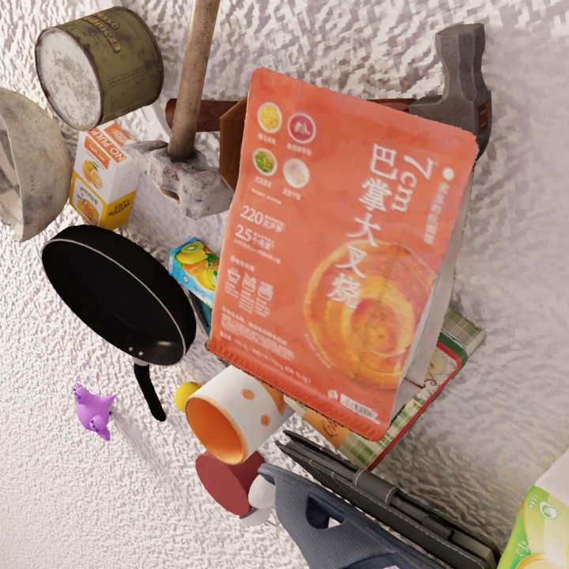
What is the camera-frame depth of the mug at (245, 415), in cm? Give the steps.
Edges: (208, 451), (273, 388)
Actual size across the line of sight ~ 9.2 cm
Apparent size = sqrt((273 - 208)**2 + (451 - 388)**2) = 91 px
Focal length ~ 730 px
Distance from the camera = focal length * actual size / apparent size = 730 * 9.2 / 91 = 73.8 cm
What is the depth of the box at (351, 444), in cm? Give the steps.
Edges: (454, 308), (332, 445)
Actual size across the line of sight ~ 15.9 cm
Apparent size = sqrt((454 - 332)**2 + (445 - 308)**2) = 183 px
Distance from the camera = focal length * actual size / apparent size = 730 * 15.9 / 183 = 63.4 cm
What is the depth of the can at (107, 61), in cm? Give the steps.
Edges: (42, 90), (156, 42)
Actual size across the line of sight ~ 10.8 cm
Apparent size = sqrt((156 - 42)**2 + (90 - 42)**2) = 124 px
Distance from the camera = focal length * actual size / apparent size = 730 * 10.8 / 124 = 63.6 cm
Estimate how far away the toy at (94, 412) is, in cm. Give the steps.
Edges: (77, 384), (108, 440)
Actual size across the line of sight ~ 9.9 cm
Apparent size = sqrt((108 - 77)**2 + (440 - 384)**2) = 64 px
Distance from the camera = focal length * actual size / apparent size = 730 * 9.9 / 64 = 112.9 cm
